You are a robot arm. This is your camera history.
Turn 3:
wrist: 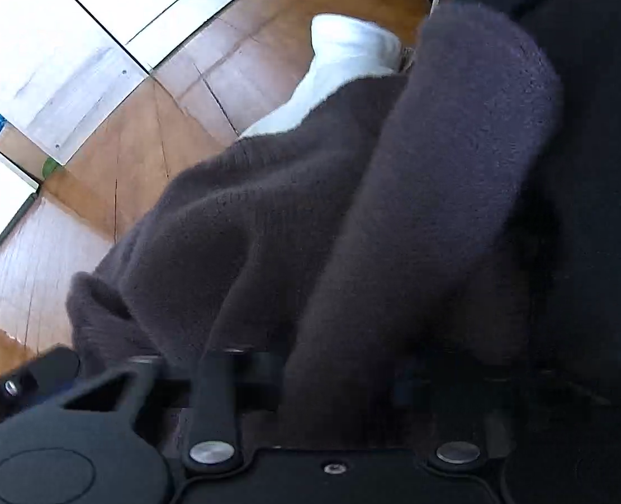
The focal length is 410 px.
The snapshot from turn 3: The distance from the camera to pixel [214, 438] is 62 mm.
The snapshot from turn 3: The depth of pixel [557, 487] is 44 mm.
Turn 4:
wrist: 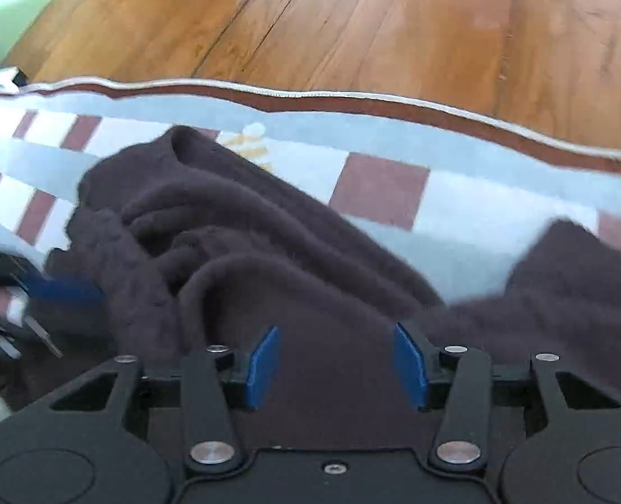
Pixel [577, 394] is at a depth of 73 mm.
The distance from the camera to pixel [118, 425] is 63 mm.
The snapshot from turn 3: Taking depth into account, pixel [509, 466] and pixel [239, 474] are 40 mm apart.
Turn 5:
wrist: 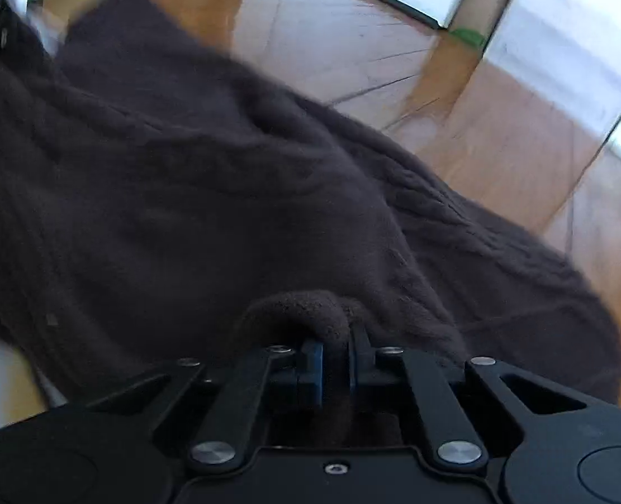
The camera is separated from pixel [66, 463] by 51 mm.
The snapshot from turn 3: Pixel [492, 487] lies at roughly 50 mm from the camera.
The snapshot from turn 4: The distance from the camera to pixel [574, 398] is 73 mm.
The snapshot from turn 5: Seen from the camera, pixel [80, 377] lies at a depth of 136 mm.
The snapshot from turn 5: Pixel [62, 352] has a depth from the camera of 139 mm.
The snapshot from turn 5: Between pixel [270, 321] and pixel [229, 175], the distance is 96 mm.
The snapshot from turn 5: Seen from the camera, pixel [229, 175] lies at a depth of 199 mm.
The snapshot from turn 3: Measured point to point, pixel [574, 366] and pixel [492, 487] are 57 mm apart.
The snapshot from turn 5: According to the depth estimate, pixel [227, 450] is 59 mm from the camera.
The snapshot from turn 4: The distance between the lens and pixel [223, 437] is 62 mm.
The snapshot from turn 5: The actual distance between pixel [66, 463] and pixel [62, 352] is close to 107 mm.
